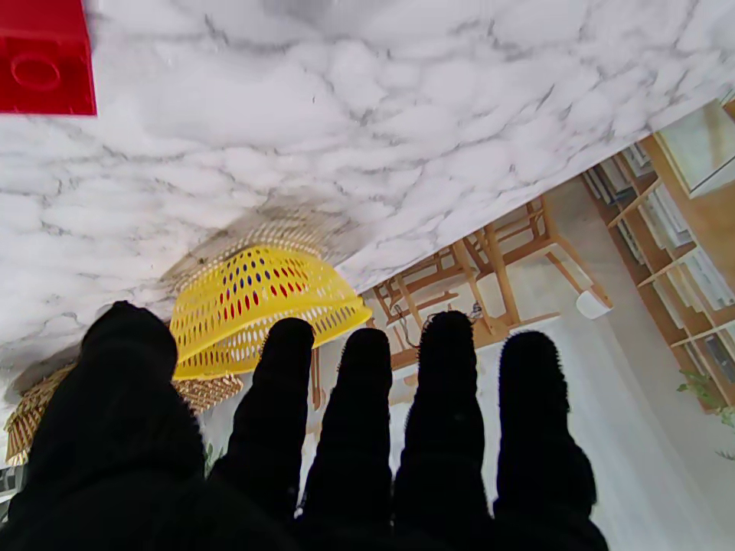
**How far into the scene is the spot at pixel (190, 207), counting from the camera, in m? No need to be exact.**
about 0.25 metres

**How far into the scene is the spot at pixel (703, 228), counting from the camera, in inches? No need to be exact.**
about 29 inches

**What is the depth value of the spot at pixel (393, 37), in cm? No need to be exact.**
about 20 centimetres

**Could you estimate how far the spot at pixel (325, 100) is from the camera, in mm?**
about 216 millimetres

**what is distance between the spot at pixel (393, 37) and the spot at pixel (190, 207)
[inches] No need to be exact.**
about 6 inches

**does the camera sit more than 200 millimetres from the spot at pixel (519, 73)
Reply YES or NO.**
YES

